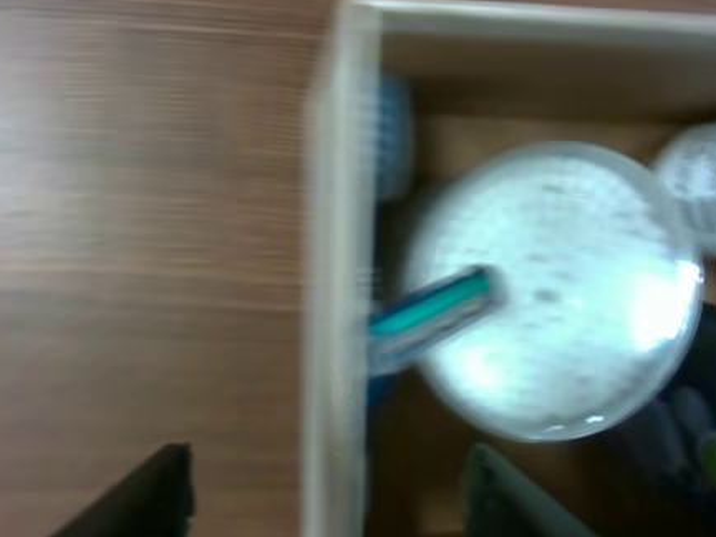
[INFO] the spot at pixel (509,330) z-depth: 14.3 cm.
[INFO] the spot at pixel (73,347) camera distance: 21.0 cm.
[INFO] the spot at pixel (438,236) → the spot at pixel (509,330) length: 3.1 cm.
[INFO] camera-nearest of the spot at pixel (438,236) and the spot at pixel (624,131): The spot at pixel (438,236).
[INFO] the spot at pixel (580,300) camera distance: 14.5 cm.
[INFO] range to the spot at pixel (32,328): 20.7 cm.
